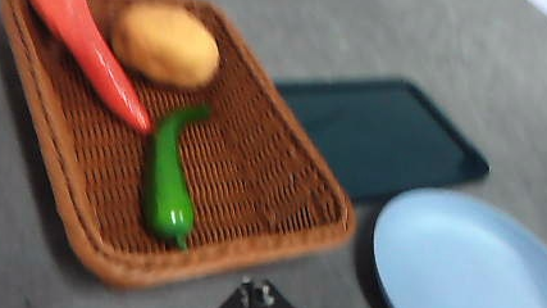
Query: To be at the dark green tray seen at [375, 131], must the brown wicker basket seen at [69, 184] go farther from the camera or closer to it?
Result: farther
Query: Using the red-orange carrot as the anchor, say whether the light blue plate seen at [478, 290] is right or left of it in the image.
Result: right
Query: To get the light blue plate seen at [478, 290] over to the brown wicker basket seen at [69, 184], would it have to go right or left in the image?
Result: left
Query: To reach the green pepper, does the brown wicker basket seen at [69, 184] need to go left or right, judging by the image?
Result: right
Query: Moving the rounded orange-yellow fruit seen at [167, 45] toward the dark green tray seen at [375, 131]: is that a move to the left or to the right in this view?
Result: right
Query: The dark green tray seen at [375, 131] is the goal: which vertical direction on screen gets the light blue plate seen at [478, 290] there?
Result: up
Query: Relative to the photo, should the green pepper be pushed down or up so it arrives at the dark green tray seen at [375, 131]?
Result: up
